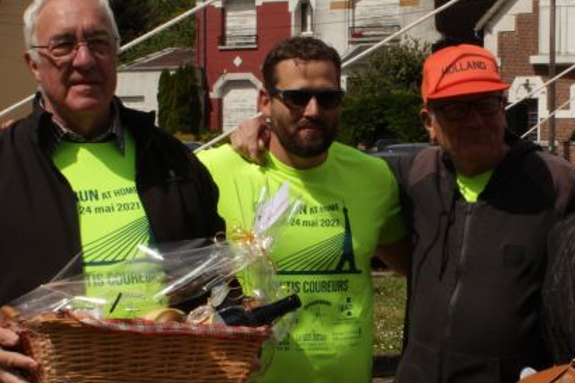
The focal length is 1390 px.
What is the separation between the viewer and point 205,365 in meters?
2.96

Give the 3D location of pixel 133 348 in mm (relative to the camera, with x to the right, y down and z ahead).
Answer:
(-315, 324, 2874)

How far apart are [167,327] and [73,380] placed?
218 millimetres

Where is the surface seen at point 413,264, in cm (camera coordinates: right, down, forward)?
(36, 21, 394)

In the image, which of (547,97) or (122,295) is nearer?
(122,295)

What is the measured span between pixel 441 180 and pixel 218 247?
37.9 inches

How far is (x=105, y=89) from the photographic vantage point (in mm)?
3222

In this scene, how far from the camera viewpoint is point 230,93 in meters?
49.9

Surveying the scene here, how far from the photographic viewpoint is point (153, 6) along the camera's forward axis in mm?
72288

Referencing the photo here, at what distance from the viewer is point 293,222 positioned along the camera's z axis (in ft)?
12.5

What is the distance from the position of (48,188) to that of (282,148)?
94 cm

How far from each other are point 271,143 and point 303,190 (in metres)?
0.18

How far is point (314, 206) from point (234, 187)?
23 cm

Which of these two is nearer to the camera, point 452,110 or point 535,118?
point 452,110

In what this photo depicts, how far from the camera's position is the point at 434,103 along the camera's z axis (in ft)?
12.7

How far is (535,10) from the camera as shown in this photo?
4361cm

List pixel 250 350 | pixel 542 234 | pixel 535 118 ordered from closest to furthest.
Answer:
pixel 250 350, pixel 542 234, pixel 535 118

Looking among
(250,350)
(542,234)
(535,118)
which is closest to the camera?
(250,350)

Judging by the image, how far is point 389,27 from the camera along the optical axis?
155 ft

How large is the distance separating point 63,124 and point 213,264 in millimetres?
489

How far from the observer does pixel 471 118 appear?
3.84 m

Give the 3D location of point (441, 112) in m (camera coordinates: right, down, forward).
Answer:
(0.43, -0.22, 3.87)
